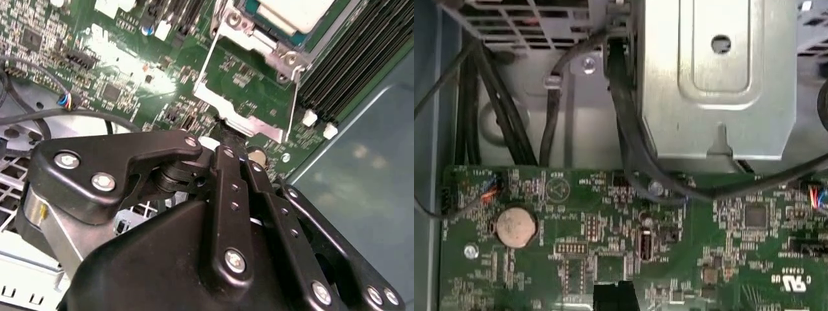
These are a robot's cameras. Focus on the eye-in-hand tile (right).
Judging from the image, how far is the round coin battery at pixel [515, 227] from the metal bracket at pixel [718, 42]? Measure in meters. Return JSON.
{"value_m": 0.132}
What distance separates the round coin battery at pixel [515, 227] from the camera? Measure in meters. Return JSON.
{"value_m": 0.200}
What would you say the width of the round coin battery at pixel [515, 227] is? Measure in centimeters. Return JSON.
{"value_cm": 2.0}
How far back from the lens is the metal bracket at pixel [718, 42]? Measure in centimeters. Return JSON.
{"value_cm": 12.7}
